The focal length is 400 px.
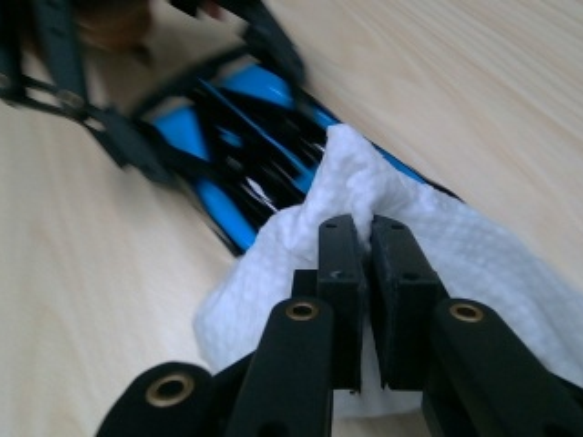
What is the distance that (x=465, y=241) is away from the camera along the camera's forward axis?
3.88 inches

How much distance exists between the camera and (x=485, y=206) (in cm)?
14.8

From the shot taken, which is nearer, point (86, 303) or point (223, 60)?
point (86, 303)

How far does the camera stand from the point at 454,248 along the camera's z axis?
0.098 metres

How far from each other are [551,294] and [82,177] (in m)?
0.195

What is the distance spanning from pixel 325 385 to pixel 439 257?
0.056m

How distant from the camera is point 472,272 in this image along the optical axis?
93 mm

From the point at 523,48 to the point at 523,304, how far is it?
16.3 cm

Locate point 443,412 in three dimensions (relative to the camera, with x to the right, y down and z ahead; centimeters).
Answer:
(2.5, 3.1, 6.2)

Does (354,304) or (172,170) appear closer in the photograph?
(354,304)

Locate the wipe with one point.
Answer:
(481, 264)

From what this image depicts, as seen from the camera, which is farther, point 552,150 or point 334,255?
point 552,150

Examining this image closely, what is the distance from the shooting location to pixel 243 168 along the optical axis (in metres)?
0.152

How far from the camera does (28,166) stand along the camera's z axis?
0.205 meters

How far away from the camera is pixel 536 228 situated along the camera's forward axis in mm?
139

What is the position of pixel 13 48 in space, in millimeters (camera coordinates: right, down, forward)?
(-98, -61, 147)

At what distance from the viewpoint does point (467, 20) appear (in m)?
0.213

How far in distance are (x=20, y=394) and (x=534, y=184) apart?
201 mm
